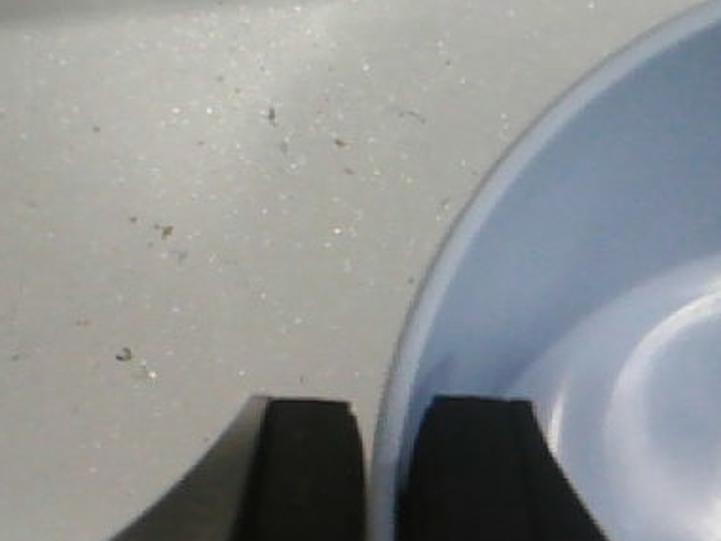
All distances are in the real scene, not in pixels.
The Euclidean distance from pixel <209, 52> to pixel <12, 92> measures 3.6cm.
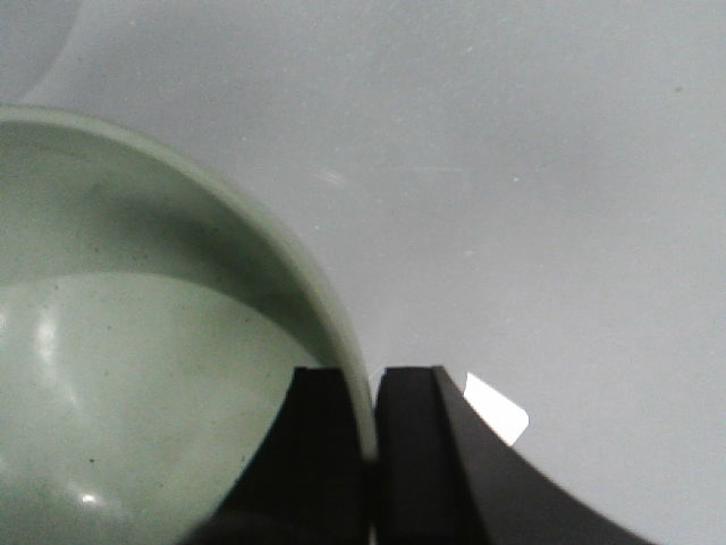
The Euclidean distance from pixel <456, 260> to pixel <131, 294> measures 10.5cm.
